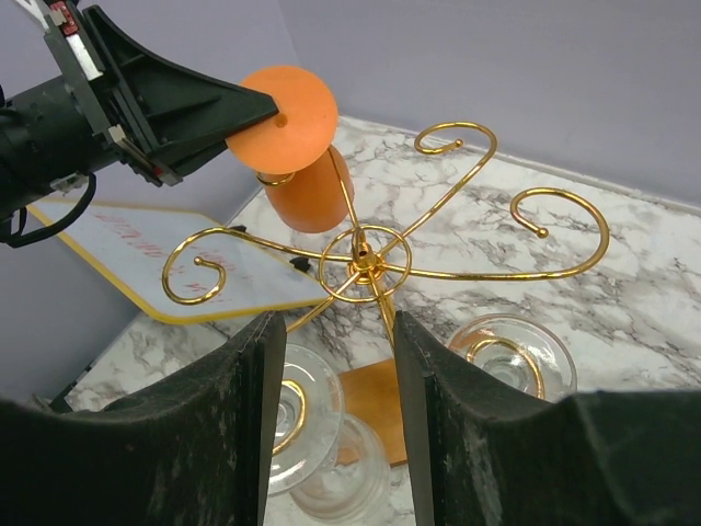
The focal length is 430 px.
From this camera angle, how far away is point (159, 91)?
265 mm

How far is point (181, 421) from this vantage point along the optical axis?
63mm

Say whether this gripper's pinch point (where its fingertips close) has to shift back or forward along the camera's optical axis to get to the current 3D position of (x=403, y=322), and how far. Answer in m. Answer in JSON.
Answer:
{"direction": "back", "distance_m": 0.022}

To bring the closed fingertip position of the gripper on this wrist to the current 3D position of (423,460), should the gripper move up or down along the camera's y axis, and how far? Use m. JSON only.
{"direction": "down", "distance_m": 0.019}

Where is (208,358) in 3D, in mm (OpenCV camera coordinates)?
(-34, 21, 99)

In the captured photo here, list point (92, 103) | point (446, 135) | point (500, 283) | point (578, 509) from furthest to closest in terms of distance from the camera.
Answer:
point (446, 135) → point (500, 283) → point (92, 103) → point (578, 509)

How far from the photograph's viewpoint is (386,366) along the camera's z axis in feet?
1.753

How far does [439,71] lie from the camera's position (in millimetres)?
661

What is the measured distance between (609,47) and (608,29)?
22 mm

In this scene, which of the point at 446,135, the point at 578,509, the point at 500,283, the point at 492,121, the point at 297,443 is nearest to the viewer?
the point at 578,509

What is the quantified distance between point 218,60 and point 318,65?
7.78 inches

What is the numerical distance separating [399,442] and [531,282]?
0.888ft

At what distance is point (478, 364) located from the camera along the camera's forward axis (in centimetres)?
19.1

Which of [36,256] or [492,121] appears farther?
[492,121]

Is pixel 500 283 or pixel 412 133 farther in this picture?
pixel 412 133

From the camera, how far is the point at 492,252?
0.610 metres

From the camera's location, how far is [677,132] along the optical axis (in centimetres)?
51.8

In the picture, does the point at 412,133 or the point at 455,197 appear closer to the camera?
the point at 455,197

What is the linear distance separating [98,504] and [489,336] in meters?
0.172

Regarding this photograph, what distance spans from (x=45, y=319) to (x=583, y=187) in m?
0.829

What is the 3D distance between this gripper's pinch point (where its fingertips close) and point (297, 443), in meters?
0.073

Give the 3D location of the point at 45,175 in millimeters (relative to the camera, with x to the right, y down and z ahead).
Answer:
(-185, -54, 255)

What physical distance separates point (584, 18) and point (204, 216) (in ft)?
2.085

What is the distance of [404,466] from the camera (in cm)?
48.3

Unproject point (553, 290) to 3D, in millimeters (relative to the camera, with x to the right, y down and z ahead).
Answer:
(260, 32, 555)

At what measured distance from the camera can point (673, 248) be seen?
54.7 cm

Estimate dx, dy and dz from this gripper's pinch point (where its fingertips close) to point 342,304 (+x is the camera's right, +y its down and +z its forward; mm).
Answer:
(-11, 36, 477)
